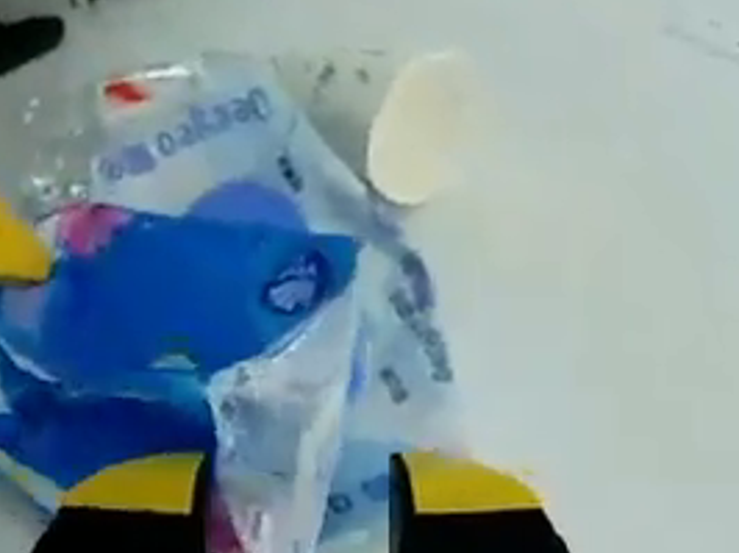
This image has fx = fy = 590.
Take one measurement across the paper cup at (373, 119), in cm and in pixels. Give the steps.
Actual size ≈ 6.0 cm
Edge pixels: (373, 51), (373, 187)
Size in the image = 187 - 51 = 136 px
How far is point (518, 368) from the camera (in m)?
0.195
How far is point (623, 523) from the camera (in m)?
0.142
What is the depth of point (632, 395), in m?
0.175
